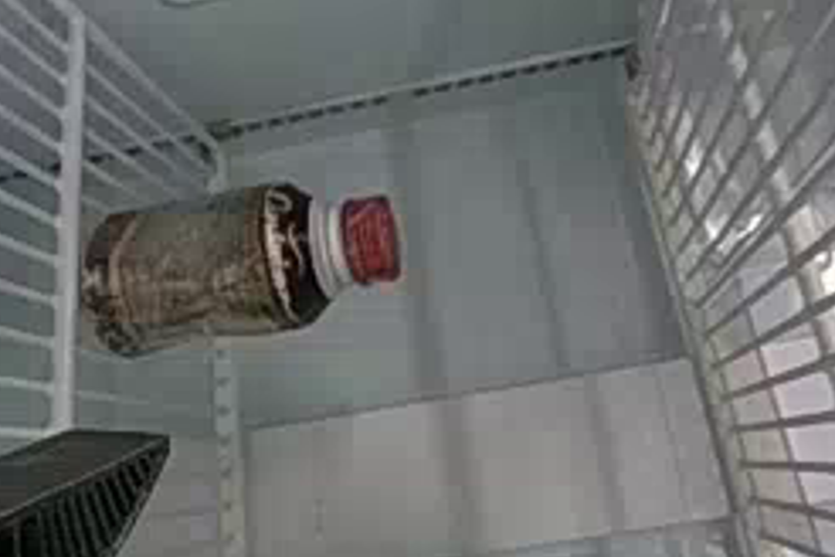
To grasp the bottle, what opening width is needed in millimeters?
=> I'd say 59 mm.
